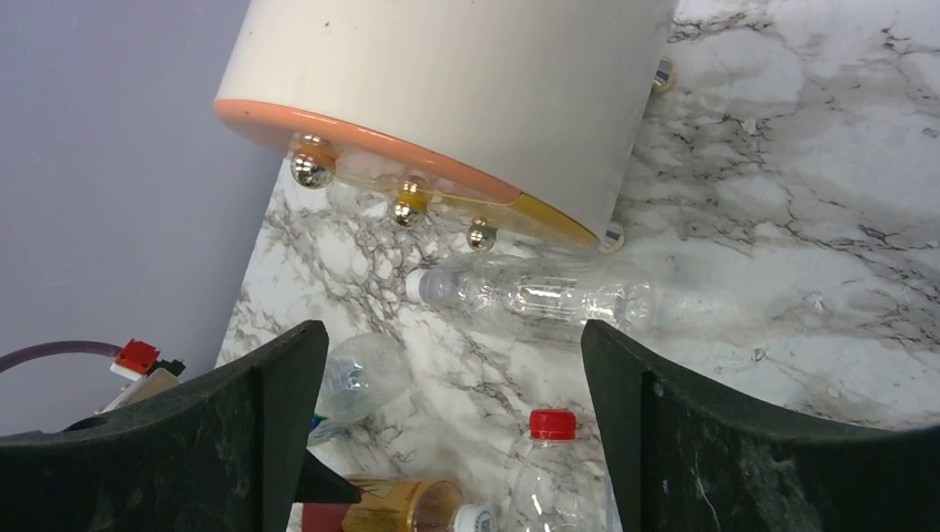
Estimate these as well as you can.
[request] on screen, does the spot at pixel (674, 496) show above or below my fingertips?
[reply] Below
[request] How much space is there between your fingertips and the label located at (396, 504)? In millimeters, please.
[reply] About 284mm
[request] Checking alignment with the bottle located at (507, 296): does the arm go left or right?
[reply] Right
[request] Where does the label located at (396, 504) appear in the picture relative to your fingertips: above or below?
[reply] Below
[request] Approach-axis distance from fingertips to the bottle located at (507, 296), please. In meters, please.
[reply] About 0.166m
